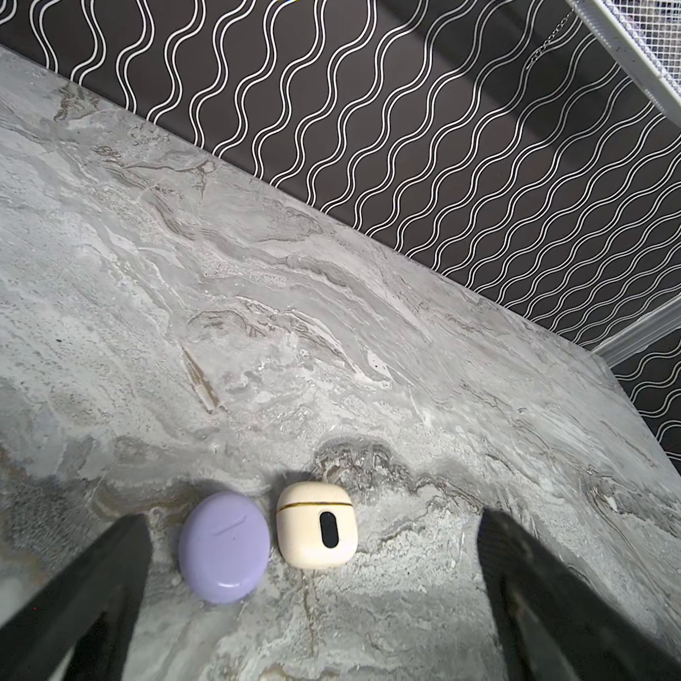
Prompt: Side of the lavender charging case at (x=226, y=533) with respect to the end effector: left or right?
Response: Left.

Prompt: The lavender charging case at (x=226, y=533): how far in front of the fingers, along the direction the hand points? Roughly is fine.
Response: 0.07 m.

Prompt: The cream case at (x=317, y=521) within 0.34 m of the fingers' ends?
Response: Yep.

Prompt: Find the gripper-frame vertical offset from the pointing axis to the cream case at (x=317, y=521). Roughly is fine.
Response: Down by 0.12 m.

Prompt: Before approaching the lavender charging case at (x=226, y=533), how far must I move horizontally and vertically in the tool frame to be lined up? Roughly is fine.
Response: Left by 0.05 m / down by 0.10 m.

